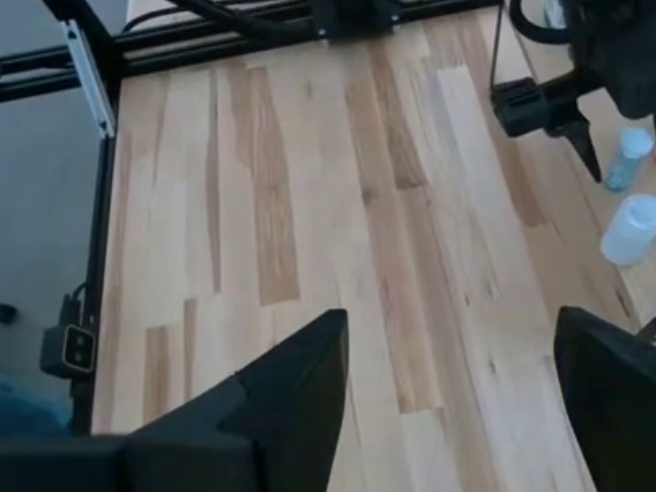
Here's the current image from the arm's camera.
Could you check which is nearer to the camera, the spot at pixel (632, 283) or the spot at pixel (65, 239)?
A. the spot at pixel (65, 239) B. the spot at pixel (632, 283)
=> B. the spot at pixel (632, 283)
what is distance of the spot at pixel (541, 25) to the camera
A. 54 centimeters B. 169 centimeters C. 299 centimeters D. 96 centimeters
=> A. 54 centimeters
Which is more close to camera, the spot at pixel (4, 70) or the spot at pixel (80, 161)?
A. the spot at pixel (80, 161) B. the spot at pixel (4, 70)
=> B. the spot at pixel (4, 70)
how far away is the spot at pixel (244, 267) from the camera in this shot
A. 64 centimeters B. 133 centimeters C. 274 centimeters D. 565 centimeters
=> A. 64 centimeters
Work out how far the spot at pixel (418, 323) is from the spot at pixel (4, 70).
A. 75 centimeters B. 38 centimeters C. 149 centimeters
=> A. 75 centimeters
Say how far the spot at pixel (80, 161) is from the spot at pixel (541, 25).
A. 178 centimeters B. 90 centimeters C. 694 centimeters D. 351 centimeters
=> A. 178 centimeters
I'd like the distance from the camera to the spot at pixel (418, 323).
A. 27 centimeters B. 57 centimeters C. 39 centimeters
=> B. 57 centimeters
